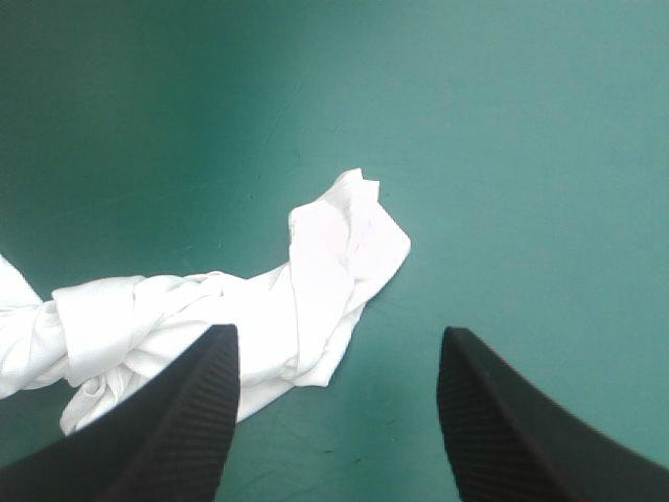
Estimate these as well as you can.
- What's the camera's distance to the spot at 79,89, in mm? Digits only.
= 411
- What's the camera's distance to the T-shirt at 315,282, in mm? Digits only.
= 337
- What's the camera's distance to the spot at 631,145, in mm? Digits only.
= 370
- What's the camera's distance to the spot at 332,448, in mm? Digits only.
= 337
- What's the camera's distance to the spot at 463,409, in mm? Digits only.
= 102
- What's the camera's distance to the spot at 614,58, in mm? Digits only.
= 387
- What distance separates the spot at 330,354 from the camera, in mm? Digits only.
= 337
- Estimate depth: the spot at 573,81. I need it in mm. Digits only.
= 385
